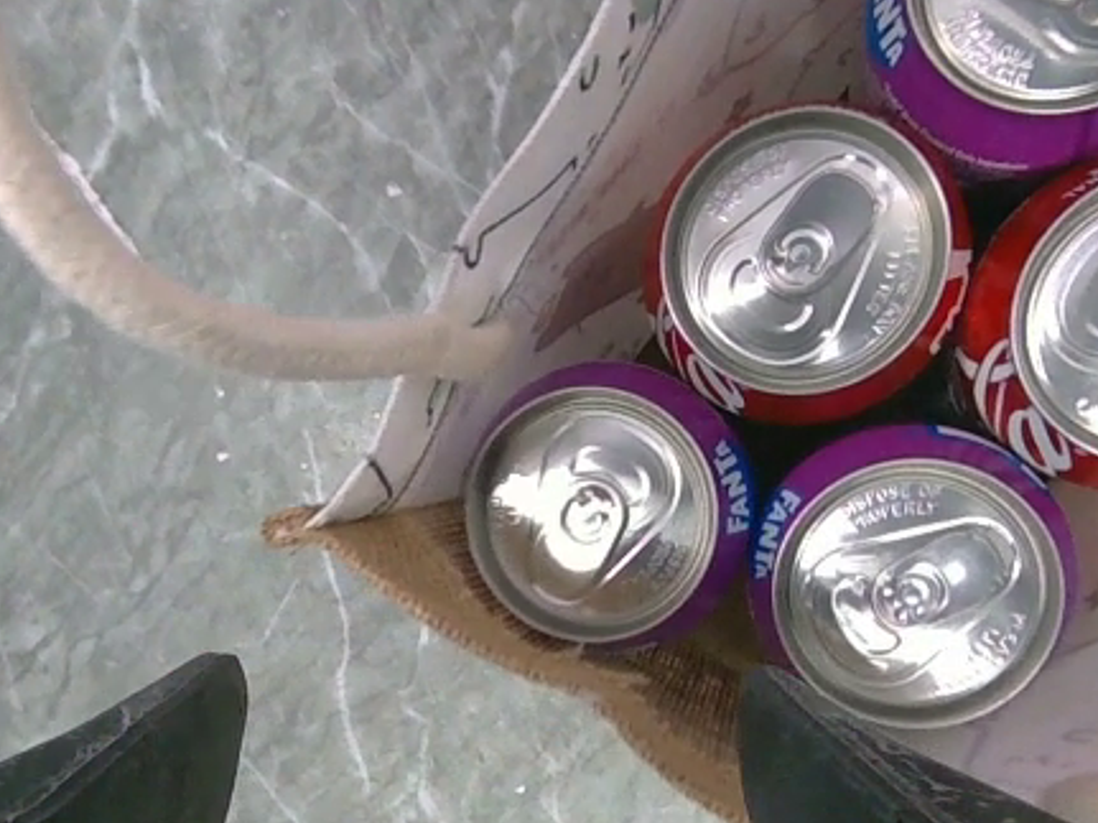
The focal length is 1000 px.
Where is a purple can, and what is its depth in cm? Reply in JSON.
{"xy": [610, 482], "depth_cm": 20.9}
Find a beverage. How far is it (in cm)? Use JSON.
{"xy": [808, 273], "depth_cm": 19.2}
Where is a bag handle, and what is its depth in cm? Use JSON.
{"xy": [72, 240], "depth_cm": 12.0}
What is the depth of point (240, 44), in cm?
33.9
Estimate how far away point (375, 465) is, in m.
0.186
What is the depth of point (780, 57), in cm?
21.6
